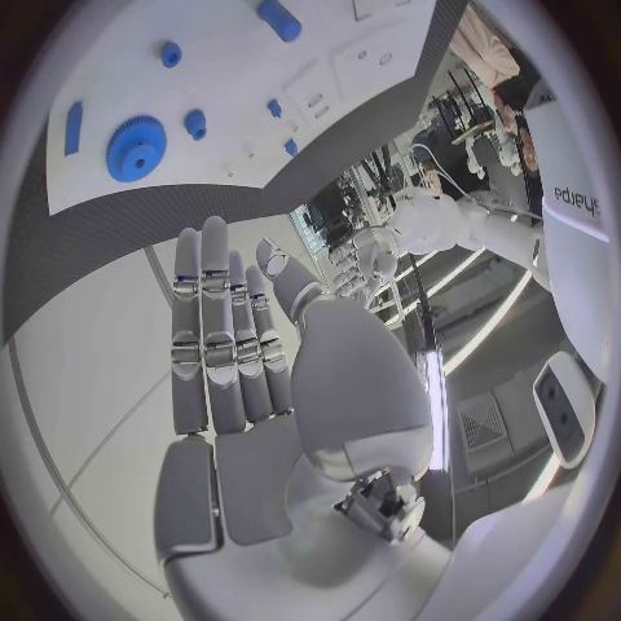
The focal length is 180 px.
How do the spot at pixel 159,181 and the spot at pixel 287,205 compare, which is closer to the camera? The spot at pixel 159,181.
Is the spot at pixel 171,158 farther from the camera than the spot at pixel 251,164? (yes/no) No.
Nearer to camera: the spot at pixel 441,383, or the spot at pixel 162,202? The spot at pixel 162,202.
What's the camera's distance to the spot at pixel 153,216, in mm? 197 mm.
